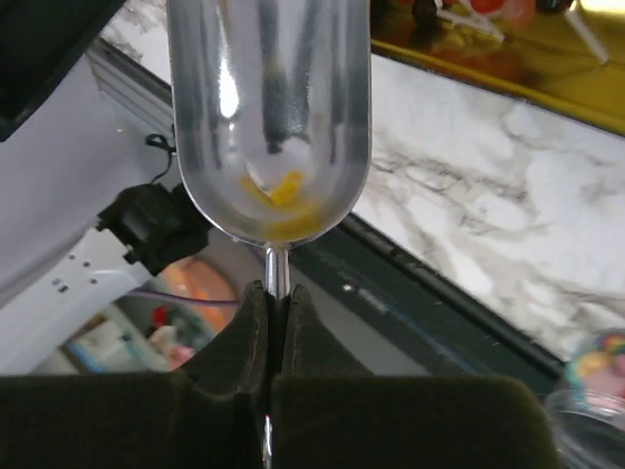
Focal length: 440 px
What's the camera's distance to the surface at (320, 449)? Tell me briefly.
About 3.1 centimetres.
Seen from the camera, which is farther off, the surface at (503, 45) or the surface at (606, 254)? Tell me briefly.
The surface at (606, 254) sits farther back.
I want to know how far the surface at (450, 72) is from the camera. Tell me briefly.
It's about 18.3 centimetres away.
I'd like the distance from the camera to the surface at (499, 183). Tell me briefly.
The depth is 26.7 centimetres.
